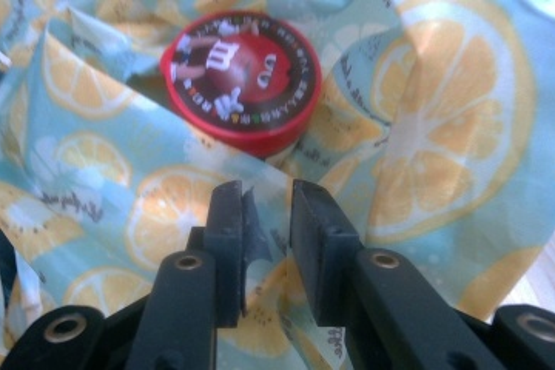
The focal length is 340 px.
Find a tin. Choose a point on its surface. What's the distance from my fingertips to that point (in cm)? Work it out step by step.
Where the fingertips would meet: at (263, 204), depth ≈ 11.2 cm
Tin: at (242, 73), depth ≈ 13.1 cm
Forward = object depth - fingertip depth = 13.1 - 11.2 = 1.9 cm
Right of the fingertips ≈ -0.6 cm
Down from the fingertips ≈ -5.0 cm
Total distance = √(forward² + right² + down²) = √(1.9² + (-0.6)² + (-5.0)²) = 5.4 cm
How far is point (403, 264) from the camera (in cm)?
6.7
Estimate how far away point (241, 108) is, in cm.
12.6
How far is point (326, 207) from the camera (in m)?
0.084
